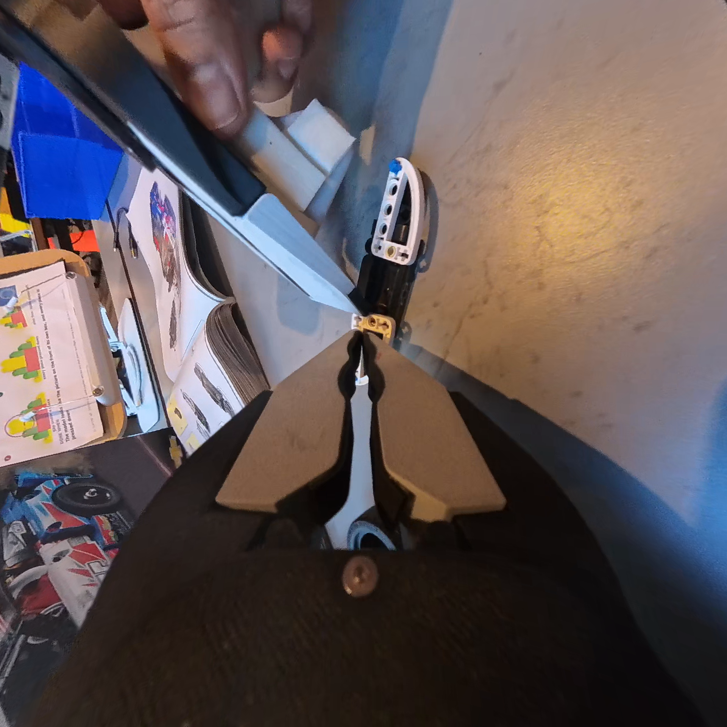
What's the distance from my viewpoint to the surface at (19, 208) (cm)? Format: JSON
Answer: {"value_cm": 153.3}
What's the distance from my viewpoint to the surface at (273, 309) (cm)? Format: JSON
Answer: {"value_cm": 22.8}
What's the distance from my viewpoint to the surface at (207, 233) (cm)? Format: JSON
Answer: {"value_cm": 28.8}
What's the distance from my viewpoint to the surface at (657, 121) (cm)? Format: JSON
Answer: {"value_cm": 8.4}
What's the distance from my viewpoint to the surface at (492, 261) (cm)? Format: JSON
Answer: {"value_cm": 11.9}
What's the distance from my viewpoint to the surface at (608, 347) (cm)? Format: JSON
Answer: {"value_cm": 9.9}
